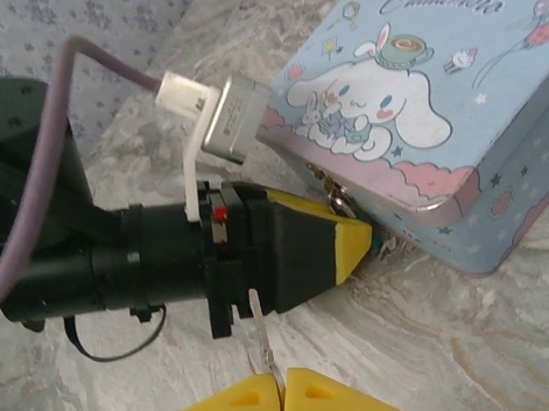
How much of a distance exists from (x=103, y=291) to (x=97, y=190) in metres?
0.438

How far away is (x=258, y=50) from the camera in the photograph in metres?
0.534

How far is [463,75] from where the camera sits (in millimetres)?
193

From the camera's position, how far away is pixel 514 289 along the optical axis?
0.221 metres

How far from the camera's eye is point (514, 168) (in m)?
0.188

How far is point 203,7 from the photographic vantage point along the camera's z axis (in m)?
0.744

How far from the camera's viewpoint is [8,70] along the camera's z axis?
660 millimetres

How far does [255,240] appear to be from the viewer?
215 millimetres

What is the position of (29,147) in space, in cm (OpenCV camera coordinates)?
(-9.1, -2.2, 17.0)

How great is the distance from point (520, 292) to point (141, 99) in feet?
1.960

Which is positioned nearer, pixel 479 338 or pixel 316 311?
pixel 479 338

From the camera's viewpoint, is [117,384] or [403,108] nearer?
[403,108]

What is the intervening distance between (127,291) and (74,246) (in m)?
0.031

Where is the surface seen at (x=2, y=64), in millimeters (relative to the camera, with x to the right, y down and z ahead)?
(-388, -201, 654)

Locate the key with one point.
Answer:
(260, 334)

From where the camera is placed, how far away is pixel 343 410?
0.072m

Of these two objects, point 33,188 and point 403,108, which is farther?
point 403,108

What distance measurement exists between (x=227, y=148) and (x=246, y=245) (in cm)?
4.6
